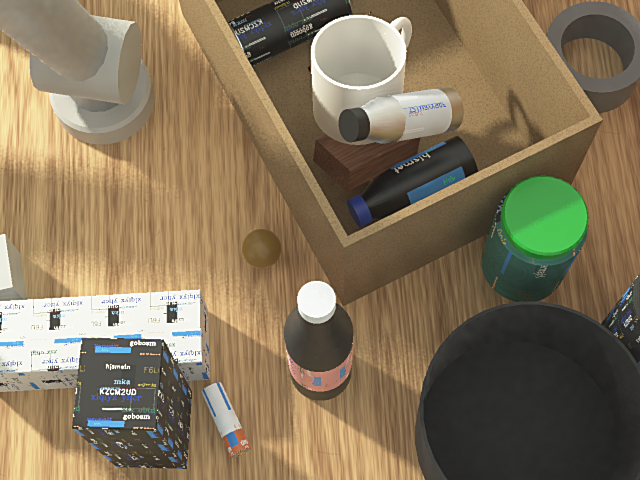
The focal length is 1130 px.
which is deeper the can at 284,25 or the bottle at 403,116
Use a full sentence.
Comparing the bottle at 403,116 and the can at 284,25, the more distant object is the can.
What's the depth to the mug at 356,64, in centimeters? Round it. Use a full sentence.
The mug at 356,64 appears at a camera distance of 113 centimetres.
What's the range from the camera to the surface at 301,87, in centimeters? Round it. Use a full sentence.
The surface at 301,87 lies at roughly 120 centimetres from the camera.
Along the viewing direction, how far away is the jar at 534,238, in centimeters? Round it. Use a full sentence.
The distance between the lens and the jar at 534,238 is 100 centimetres.
How far does the camera sit from the surface at 242,431, in centimeters? Round it. Use a full sentence.
The distance from the camera to the surface at 242,431 is 106 centimetres.
The surface at 47,79 — depth, in centimeters? Round it. Tell me briefly.
The camera depth at the surface at 47,79 is 109 centimetres.
Please tell me the depth of the surface at 489,476 as seen from the camera. Give it in centimeters. Round it. Use a full sentence.
From the lens, the surface at 489,476 is about 105 centimetres away.
Tell me if the surface at 522,396 is nearer to the camera than 50 centimetres. Yes or no?
No
